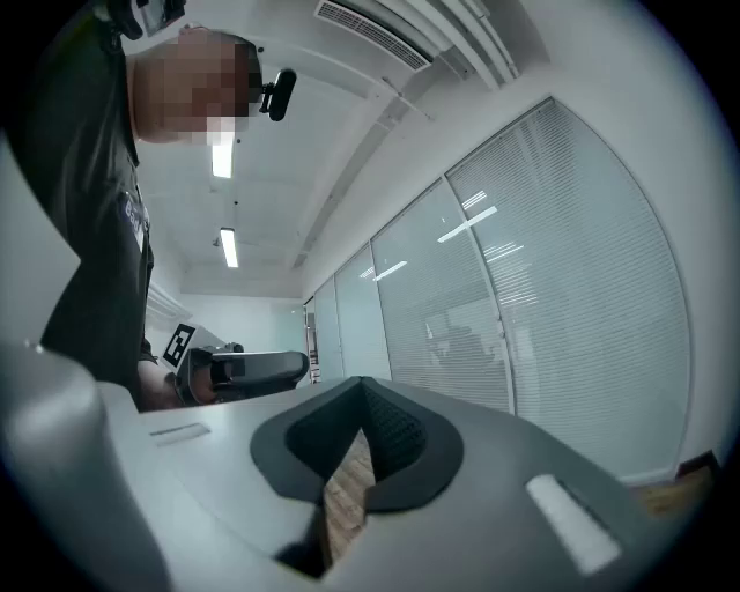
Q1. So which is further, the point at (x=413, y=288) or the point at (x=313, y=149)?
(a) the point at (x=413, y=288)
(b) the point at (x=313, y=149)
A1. b

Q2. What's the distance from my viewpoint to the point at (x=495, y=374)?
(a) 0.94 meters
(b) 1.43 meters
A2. a

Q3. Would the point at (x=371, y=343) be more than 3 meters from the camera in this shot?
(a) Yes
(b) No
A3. b

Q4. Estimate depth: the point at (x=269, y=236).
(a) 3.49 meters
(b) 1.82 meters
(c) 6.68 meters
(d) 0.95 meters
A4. a

